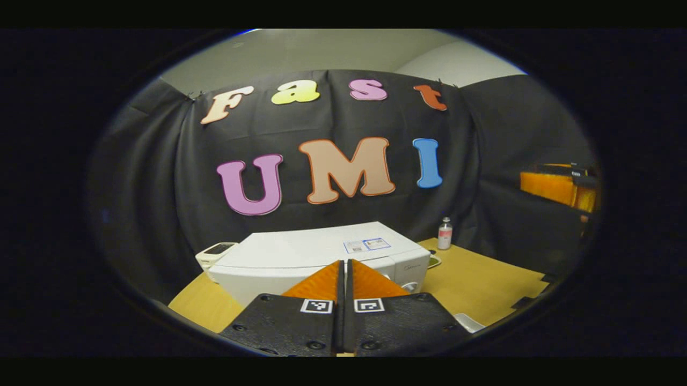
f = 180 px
Guess how far point column 381, row 290 is from the lens.
[A] 9.1cm [B] 4.8cm
A
how far point column 431, row 164 from point column 275, row 203
[A] 67.4cm [B] 16.7cm [C] 33.6cm [D] 135.4cm
A
How much distance lies between point column 296, row 104 and point column 199, row 165, point to point?
[A] 34.7cm [B] 22.8cm [C] 52.8cm [D] 14.9cm
C
